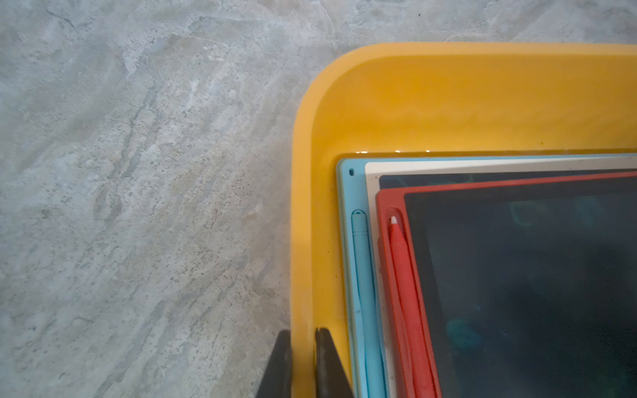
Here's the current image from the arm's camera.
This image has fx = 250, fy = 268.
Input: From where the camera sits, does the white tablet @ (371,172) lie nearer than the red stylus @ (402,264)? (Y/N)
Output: N.
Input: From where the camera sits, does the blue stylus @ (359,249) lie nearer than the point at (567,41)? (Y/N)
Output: Y.
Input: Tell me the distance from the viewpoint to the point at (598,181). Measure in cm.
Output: Roughly 17 centimeters.
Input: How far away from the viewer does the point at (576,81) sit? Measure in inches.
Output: Depth: 6 inches.
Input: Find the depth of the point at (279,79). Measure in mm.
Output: Approximately 195 millimeters.
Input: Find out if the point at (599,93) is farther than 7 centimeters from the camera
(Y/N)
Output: Y.
